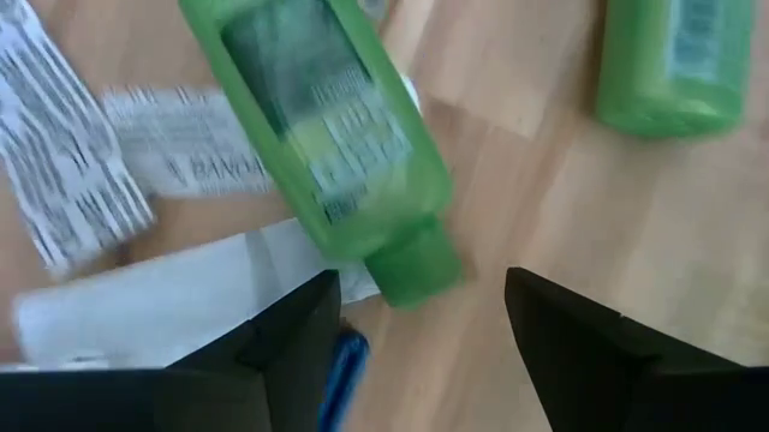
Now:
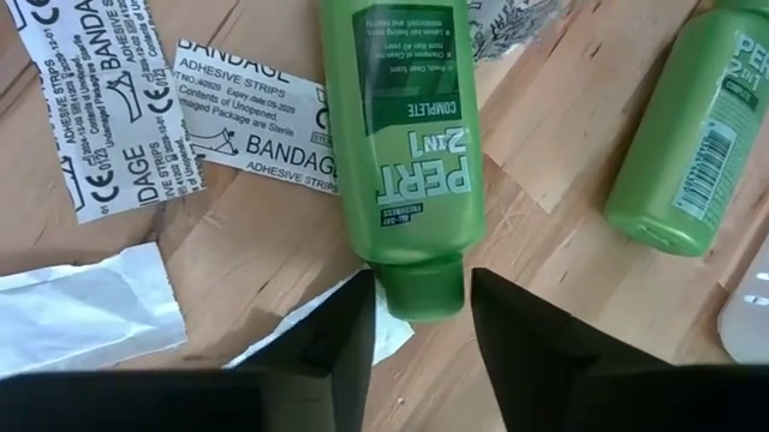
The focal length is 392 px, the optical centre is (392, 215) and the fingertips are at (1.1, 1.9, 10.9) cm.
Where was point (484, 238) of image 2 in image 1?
[462, 186]
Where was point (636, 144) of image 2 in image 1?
[609, 27]
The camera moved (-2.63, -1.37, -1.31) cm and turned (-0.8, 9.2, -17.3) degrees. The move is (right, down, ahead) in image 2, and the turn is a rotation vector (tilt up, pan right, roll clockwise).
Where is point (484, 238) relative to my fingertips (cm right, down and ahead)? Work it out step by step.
Match in image 1: (462, 186)
Lens distortion: small
With the camera's turn undone = (462, 186) rotated by (0.8, -9.2, 17.3) degrees = (405, 194)
Shift in x = 405 − 484 = -79 px
Pixels from centre = 405 − 392 = 13 px
Depth = (focal length × move right − pixels from centre × move ahead) / shift = (392 × (-2.63) − 13 × (-1.31)) / (-79) = (-1030.96 − (-17.03)) / (-79) = -1013.93 / (-79) = 12.8 cm
Right of the camera = (x − centre x) × depth / focal length = (484 − 392) × 12.8 / 392 = 3.0 cm
Down from the camera = (y − centre y) × depth / focal length = (238 − 215) × 12.8 / 392 = 0.8 cm
From the fingertips = (right, down, depth) − fingertips = (3.0, 0.8, 12.8) − (1.1, 1.9, 10.9) = (1.9, -1.1, 1.9) cm
Between the fingers? no
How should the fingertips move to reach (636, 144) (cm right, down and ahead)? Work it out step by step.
Match in image 1: (609, 27)
Lens distortion: small
With the camera's turn undone = (609, 27) rotated by (0.8, -9.2, 17.3) degrees = (577, 94)
Shift in x = 577 − 636 = -59 px
Pixels from centre = 577 − 392 = 185 px
Depth = (focal length × move right − pixels from centre × move ahead) / shift = (392 × (-2.63) − 185 × (-1.31)) / (-59) = (-1030.96 − (-242.35)) / (-59) = -788.61 / (-59) = 13.4 cm
Right of the camera = (x − centre x) × depth / focal length = (636 − 392) × 13.4 / 392 = 8.3 cm
Down from the camera = (y − centre y) × depth / focal length = (144 − 215) × 13.4 / 392 = -2.4 cm
From the fingertips = (right, down, depth) − fingertips = (8.3, -2.4, 13.4) − (1.1, 1.9, 10.9) = (7.2, -4.3, 2.5) cm
Between the fingers? no
